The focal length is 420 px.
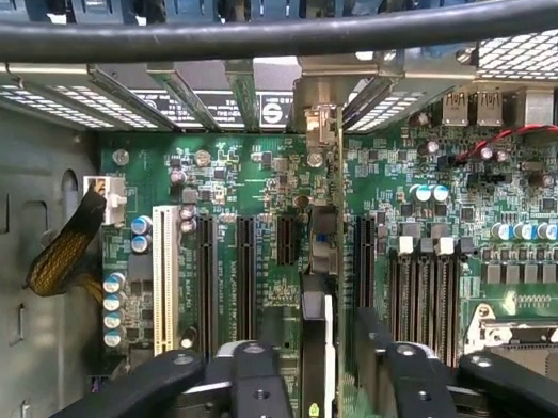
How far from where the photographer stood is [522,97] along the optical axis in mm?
197

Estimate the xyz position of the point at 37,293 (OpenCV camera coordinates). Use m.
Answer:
(-0.091, 0.032, 0.159)

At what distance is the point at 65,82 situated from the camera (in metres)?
0.116

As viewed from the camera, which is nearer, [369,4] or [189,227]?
[369,4]

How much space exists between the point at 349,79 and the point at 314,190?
11.0 cm

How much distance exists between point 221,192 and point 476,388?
155 mm

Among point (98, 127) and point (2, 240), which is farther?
point (98, 127)

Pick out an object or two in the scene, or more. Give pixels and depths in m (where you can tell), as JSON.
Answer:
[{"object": "gpu", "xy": [318, 270]}, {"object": "motherboard", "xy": [448, 214], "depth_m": 0.223}, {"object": "silver bracket", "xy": [318, 118]}]

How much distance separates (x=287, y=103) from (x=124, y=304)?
0.442ft

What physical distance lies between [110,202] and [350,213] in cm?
12.0

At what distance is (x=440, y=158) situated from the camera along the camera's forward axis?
0.219 m

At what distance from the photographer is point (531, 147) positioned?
0.734ft

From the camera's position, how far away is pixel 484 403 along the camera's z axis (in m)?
0.092

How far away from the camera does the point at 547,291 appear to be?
0.226 meters

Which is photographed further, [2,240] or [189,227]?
[189,227]

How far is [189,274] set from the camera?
220 millimetres

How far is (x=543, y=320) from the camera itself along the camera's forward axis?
22.6 centimetres

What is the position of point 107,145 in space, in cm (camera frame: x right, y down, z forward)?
(-8.9, -3.3, 21.9)
